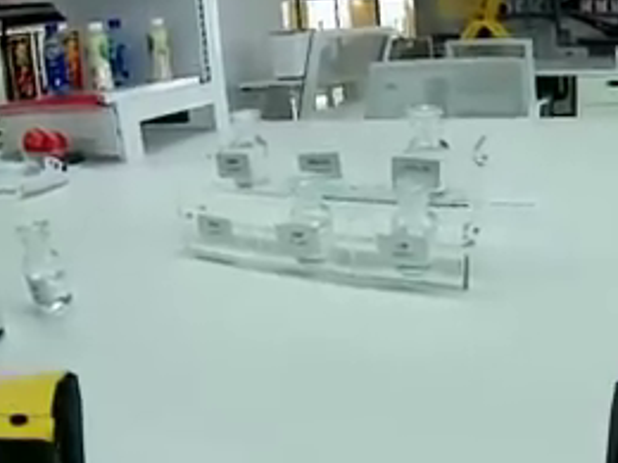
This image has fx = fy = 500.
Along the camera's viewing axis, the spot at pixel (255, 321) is 0.4 meters out.
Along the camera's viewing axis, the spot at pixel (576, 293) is 0.4 meters out.
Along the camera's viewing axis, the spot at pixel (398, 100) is 1.4 meters out.
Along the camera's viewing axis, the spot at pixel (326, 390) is 0.3 meters out.
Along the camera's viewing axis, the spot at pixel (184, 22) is 1.3 meters out.
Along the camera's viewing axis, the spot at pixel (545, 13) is 4.9 meters out.
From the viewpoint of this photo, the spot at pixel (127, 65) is 1.4 meters away.
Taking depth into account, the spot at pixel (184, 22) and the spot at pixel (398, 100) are 0.7 meters apart.
